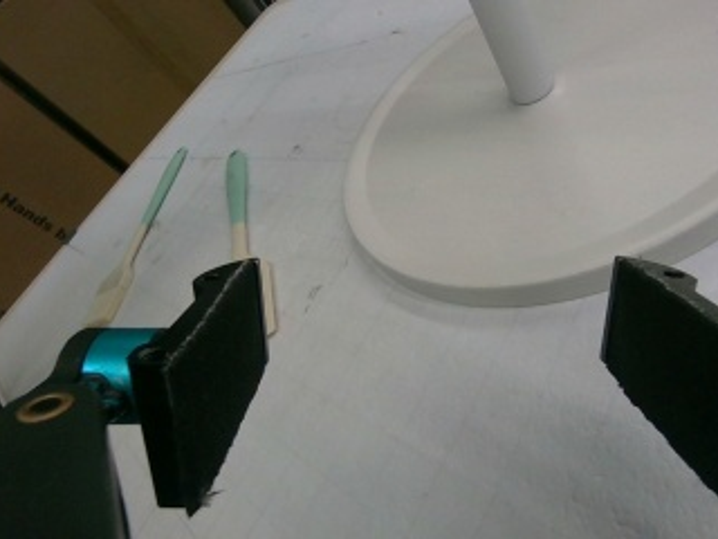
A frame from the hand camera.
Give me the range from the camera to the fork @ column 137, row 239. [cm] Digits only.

41.4

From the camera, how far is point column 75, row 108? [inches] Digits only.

67.9

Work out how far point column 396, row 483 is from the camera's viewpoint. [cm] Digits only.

15.8

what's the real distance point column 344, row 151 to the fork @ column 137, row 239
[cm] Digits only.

21.1

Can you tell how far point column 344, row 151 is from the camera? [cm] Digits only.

30.5

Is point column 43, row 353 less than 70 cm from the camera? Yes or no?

yes

